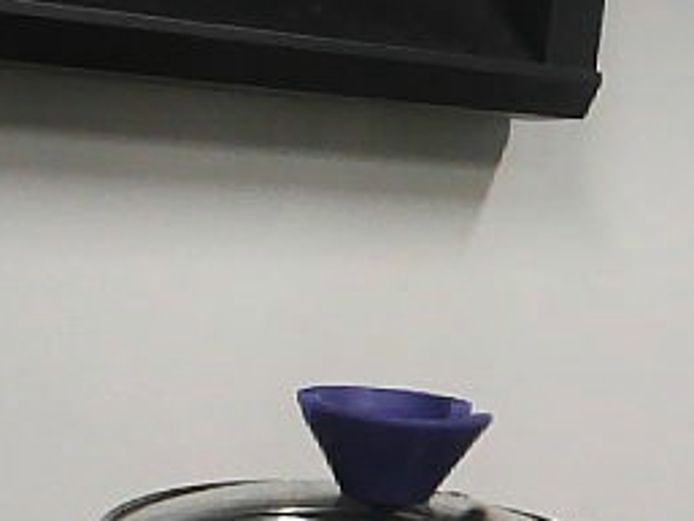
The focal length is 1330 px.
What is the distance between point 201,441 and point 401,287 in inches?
5.10

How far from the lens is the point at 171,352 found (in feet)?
2.075

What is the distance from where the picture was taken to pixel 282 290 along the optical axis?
656 mm

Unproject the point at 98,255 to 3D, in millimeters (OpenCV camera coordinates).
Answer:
(-113, -3, 611)

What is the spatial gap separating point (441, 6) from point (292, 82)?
4.09 inches

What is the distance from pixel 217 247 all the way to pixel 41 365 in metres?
0.098

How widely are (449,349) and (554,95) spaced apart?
0.488 feet

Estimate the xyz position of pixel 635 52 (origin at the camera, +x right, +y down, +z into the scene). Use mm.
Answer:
(163, -117, 743)

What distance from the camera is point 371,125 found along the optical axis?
0.672m

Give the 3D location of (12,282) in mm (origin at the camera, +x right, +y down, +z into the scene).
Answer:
(-147, 9, 594)

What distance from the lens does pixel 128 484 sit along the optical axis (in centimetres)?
62.9

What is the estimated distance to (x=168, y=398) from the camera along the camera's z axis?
0.634m

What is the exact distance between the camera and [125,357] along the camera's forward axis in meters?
0.622

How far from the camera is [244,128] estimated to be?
639 mm

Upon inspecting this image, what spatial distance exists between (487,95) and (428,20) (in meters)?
0.048

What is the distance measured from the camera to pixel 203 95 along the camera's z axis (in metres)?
0.629

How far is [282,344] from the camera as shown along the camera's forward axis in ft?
2.161

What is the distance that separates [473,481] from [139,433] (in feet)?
0.634
